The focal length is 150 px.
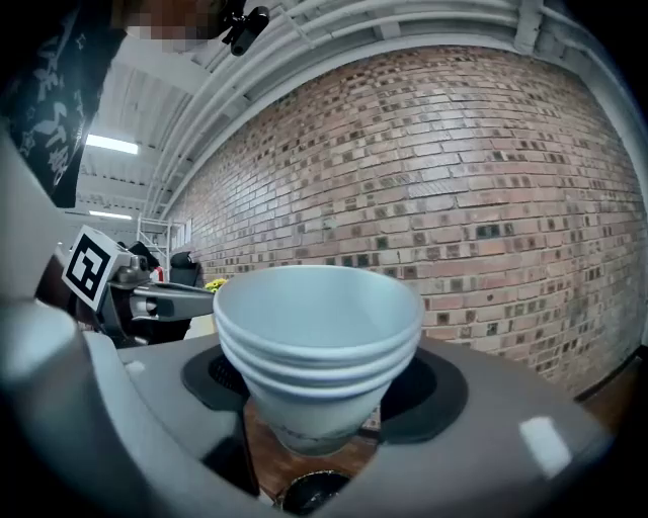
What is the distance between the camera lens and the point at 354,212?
0.600m

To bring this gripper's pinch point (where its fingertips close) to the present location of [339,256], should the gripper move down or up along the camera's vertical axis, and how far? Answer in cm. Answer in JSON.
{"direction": "up", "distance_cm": 4.6}

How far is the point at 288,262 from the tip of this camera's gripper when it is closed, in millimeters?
666

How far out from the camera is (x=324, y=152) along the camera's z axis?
67.4cm

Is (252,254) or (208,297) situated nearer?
(208,297)

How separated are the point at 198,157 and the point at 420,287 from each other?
111.88 inches

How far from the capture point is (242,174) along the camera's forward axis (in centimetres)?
99.4

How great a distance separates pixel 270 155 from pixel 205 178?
1.147 m

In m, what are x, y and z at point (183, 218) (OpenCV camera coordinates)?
(-1.927, -0.511, 1.671)

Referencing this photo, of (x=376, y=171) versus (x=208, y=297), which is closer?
(x=208, y=297)

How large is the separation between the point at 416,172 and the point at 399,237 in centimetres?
26.3

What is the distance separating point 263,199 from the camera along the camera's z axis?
85.7cm

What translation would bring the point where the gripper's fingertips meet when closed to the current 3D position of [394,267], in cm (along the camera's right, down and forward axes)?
(26.8, -0.6, 41.9)

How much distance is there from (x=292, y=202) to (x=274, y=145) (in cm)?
48.0

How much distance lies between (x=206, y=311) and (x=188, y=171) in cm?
295.8

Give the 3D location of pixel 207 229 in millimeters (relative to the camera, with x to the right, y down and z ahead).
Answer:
(-1084, -240, 1233)

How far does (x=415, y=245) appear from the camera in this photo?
493mm

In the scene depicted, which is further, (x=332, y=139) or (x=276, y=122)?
(x=276, y=122)

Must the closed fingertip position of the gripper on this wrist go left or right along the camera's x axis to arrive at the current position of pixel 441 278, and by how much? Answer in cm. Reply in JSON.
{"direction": "right", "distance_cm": 41.7}

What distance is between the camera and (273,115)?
0.886m

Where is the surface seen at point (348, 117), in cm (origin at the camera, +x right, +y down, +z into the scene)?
(13.3, -69.2, 61.6)

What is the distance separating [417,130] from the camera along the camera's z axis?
0.473 meters

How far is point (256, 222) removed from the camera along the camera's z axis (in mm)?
877

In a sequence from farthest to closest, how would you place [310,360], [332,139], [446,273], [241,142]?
[241,142] > [332,139] > [446,273] > [310,360]

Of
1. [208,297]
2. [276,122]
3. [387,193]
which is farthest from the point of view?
[276,122]

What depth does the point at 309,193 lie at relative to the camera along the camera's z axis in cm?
70.6

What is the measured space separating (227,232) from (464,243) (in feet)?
4.464
